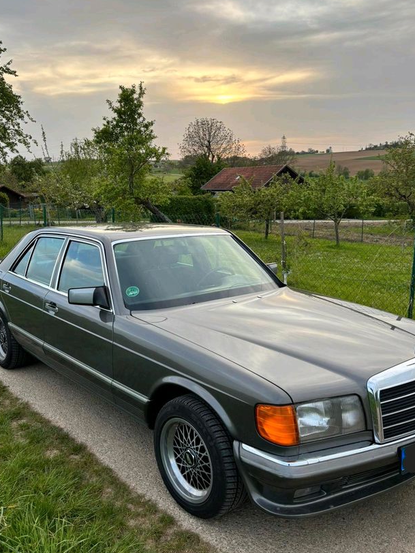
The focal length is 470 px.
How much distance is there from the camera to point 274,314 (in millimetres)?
3147

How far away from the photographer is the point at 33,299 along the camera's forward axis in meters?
4.18

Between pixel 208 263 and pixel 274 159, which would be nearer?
pixel 208 263

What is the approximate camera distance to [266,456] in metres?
2.19

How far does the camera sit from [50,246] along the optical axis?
4299 millimetres

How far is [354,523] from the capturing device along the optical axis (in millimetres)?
2617

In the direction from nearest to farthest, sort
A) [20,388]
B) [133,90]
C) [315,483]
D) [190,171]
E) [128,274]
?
[315,483]
[128,274]
[20,388]
[133,90]
[190,171]

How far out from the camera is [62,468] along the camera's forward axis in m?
3.02

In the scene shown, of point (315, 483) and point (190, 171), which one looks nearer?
point (315, 483)

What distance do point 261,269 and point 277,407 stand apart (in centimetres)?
199

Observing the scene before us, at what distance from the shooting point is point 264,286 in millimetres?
3812

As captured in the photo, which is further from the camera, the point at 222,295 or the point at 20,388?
the point at 20,388

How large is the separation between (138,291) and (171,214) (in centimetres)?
2931

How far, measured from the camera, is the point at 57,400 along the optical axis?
4.21 m

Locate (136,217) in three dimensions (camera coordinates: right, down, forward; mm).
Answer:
(-2230, -1851, 14766)

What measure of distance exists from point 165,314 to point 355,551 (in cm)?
171

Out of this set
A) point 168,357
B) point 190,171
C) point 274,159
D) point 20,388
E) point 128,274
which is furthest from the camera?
point 274,159

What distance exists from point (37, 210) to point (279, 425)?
1923cm

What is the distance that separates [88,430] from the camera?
3.67 metres

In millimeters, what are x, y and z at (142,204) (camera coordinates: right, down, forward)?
(-2247, -2466, 16128)

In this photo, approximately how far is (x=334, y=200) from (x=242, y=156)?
45.7 meters

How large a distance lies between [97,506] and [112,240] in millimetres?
1839

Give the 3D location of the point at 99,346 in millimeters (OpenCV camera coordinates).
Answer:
(-761, 499, 3298)
